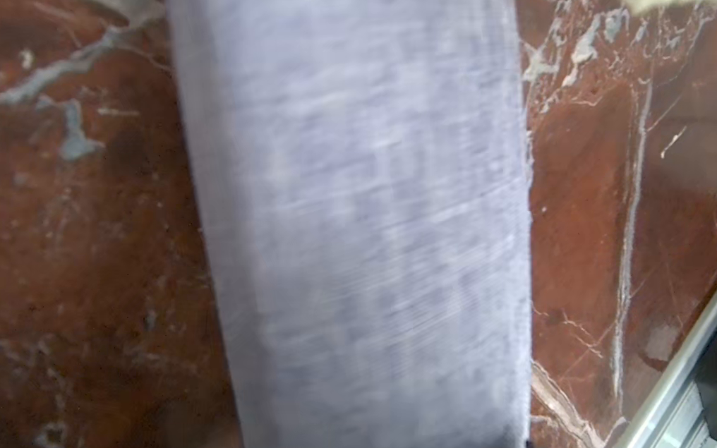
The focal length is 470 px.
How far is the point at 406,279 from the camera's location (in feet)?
0.237

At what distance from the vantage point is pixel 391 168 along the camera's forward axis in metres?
0.068

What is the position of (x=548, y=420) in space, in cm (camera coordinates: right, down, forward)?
(6.6, 6.4, 17.0)

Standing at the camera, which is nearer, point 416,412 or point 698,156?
point 416,412

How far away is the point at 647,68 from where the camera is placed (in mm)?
165

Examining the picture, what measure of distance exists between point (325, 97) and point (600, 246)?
0.457 feet

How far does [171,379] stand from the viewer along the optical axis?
0.096m

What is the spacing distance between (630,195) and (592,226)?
2.3 centimetres

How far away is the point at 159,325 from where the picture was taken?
0.304ft

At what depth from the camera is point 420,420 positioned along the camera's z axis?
77 millimetres

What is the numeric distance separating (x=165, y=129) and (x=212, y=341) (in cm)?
4.2

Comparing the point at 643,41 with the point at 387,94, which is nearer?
the point at 387,94

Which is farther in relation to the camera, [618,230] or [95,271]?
[618,230]

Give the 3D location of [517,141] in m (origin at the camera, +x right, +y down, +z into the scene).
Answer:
(0.028, -0.014, 0.084)

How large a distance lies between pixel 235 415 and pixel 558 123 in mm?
118

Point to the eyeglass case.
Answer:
[348,160]

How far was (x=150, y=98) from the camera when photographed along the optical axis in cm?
8.5

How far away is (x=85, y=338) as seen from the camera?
0.282 ft
